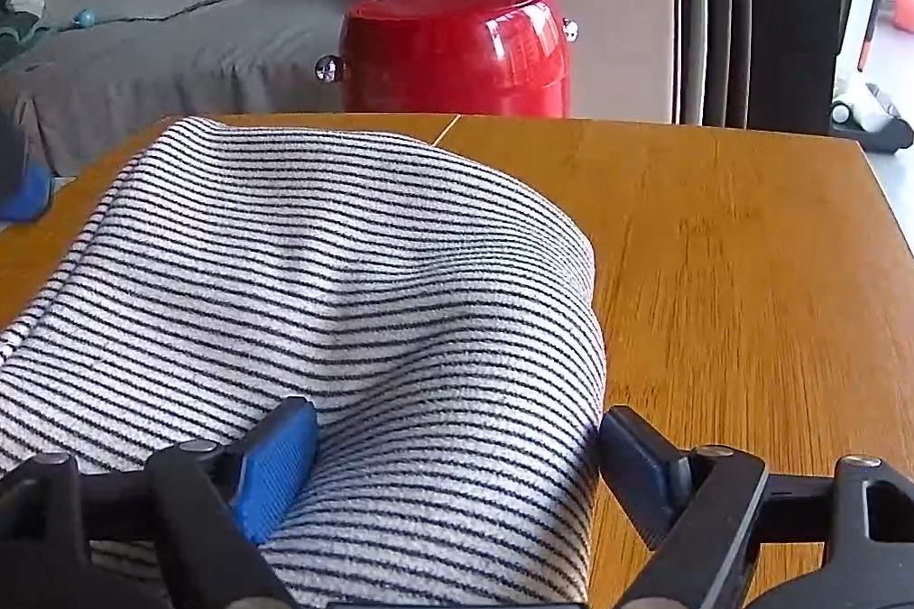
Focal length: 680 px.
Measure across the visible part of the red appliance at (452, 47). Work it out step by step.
True span ≈ 24.5 cm
Endpoints: (340, 44), (566, 51)
Span in the image = √((566 - 340)² + (51 - 44)²) = 226 px
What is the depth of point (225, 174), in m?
0.186
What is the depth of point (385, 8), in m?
0.707
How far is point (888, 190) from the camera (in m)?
1.411
